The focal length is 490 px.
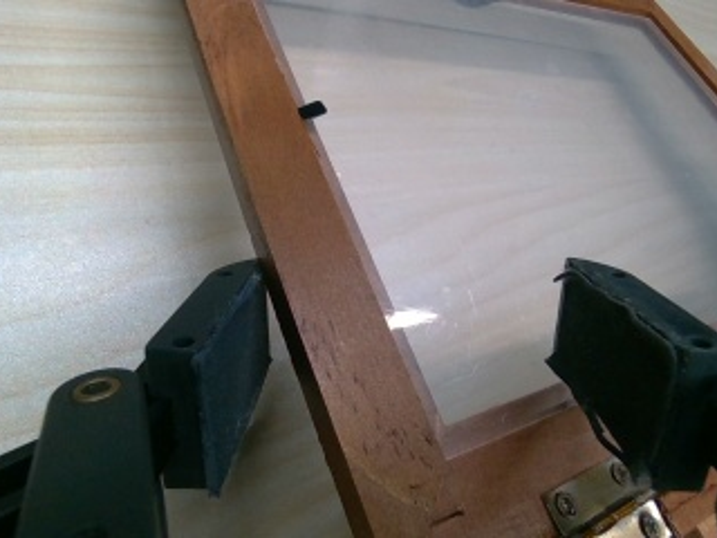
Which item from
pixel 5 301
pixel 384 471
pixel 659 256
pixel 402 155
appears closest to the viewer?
pixel 384 471

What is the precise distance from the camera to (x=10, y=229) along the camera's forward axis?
113 mm

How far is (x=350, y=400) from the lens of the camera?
0.07 metres

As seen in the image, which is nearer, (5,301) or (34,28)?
(5,301)

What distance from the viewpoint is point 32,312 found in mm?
108

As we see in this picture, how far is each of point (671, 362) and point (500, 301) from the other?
99mm

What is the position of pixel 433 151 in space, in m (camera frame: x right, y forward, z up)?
(0.029, 0.184, 0.045)

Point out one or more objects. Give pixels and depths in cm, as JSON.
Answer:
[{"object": "brass-coloured hinge", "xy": [603, 501], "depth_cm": 7.4}]

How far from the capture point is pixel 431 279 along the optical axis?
156 millimetres

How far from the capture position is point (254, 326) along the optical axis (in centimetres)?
8.6

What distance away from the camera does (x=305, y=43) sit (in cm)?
18.1

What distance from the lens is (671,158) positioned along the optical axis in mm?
260

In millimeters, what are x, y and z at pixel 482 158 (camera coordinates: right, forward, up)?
(50, 194, 45)

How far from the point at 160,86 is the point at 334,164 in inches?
2.26

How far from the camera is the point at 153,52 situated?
152mm

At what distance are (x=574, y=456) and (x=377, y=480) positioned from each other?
0.112 feet

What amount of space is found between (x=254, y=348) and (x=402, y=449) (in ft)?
0.10

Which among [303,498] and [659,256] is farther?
[659,256]
